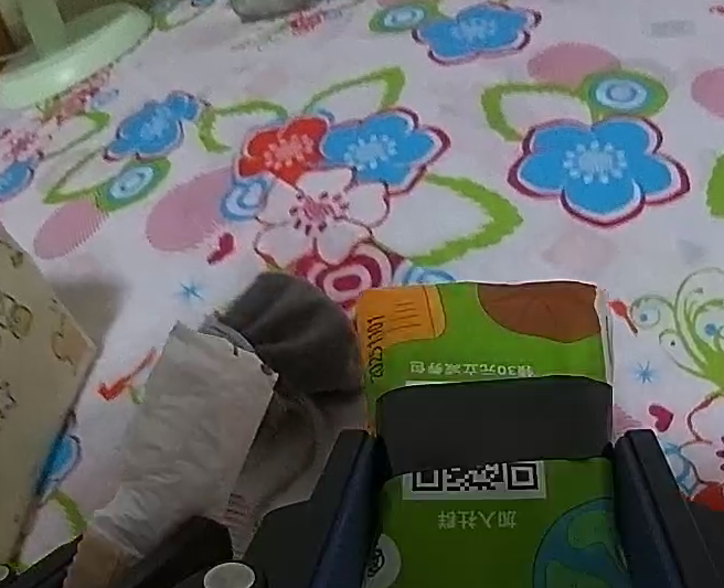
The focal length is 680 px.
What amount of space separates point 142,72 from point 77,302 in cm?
27.3

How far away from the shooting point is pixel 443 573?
0.102 metres

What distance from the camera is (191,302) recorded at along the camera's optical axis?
293 millimetres

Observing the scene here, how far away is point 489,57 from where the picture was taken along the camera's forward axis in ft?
1.265

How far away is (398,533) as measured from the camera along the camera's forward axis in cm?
10.6

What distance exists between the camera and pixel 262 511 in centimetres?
21.2

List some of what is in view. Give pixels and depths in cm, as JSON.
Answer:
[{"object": "green soft tissue pack", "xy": [490, 405], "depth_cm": 11.7}]

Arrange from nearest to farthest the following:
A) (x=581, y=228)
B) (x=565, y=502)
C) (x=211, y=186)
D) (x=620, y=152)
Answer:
(x=565, y=502) → (x=581, y=228) → (x=620, y=152) → (x=211, y=186)

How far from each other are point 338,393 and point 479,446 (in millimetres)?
118

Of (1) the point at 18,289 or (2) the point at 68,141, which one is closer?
(1) the point at 18,289

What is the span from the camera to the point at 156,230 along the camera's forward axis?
0.342m

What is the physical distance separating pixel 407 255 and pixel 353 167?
78mm

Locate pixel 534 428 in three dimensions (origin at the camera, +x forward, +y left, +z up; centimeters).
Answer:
(11.2, -2.9, -2.3)

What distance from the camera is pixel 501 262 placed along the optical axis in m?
0.262

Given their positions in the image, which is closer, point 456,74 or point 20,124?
point 456,74

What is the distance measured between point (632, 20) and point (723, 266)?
0.763ft

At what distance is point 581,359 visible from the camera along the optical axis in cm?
12.4

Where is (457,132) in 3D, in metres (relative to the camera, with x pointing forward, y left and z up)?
(0.334, -0.047, 0.081)
